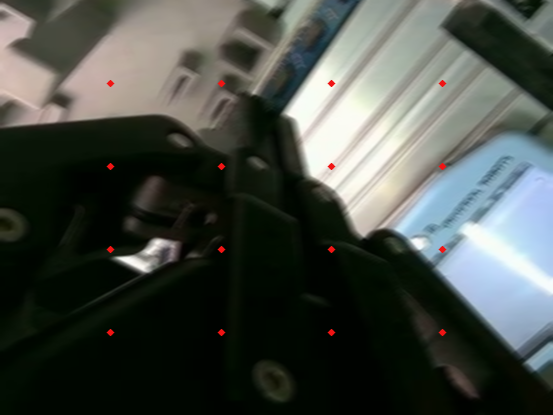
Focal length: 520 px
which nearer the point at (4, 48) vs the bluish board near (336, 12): The bluish board near (336, 12)
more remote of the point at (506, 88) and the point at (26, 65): The point at (506, 88)
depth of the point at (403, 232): 45.6 cm
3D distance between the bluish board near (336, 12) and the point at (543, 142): 33.1 cm
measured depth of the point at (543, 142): 42.4 cm
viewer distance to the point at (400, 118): 43.3 cm
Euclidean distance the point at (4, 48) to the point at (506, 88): 39.8 cm
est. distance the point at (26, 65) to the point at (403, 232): 32.9 cm
